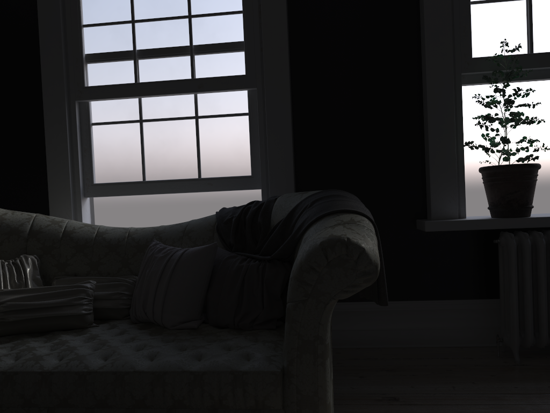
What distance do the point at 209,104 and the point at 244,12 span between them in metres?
0.69

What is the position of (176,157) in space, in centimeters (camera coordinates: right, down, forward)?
(-74, -43, 356)

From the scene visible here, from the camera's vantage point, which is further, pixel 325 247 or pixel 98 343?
pixel 98 343

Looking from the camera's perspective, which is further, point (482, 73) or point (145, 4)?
point (145, 4)

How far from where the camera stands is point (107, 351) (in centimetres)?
213

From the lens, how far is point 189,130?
3.54m

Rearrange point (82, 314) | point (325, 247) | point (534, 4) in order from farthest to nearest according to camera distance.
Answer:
point (534, 4), point (82, 314), point (325, 247)

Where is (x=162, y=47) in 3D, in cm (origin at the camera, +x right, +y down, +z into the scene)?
(-82, -123, 349)

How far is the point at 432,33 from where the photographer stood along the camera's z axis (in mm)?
3228

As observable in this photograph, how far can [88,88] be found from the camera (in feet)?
11.6

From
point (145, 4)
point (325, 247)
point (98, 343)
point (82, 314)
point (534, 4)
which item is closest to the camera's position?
point (325, 247)

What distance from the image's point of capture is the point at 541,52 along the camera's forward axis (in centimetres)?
319

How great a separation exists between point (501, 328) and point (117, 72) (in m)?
3.26

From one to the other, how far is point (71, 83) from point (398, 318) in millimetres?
2962

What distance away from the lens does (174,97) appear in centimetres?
355

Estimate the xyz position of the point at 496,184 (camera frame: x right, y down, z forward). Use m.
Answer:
(1.44, -0.20, 3.10)

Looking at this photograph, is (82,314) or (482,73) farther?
(482,73)

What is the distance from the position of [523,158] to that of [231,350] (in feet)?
7.26

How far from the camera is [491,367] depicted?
296cm

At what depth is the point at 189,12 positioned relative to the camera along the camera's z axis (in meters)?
3.45

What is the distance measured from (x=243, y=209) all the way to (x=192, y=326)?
30.7 inches

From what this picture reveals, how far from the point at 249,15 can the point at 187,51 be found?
1.70ft

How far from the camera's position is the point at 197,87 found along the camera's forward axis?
11.3 feet
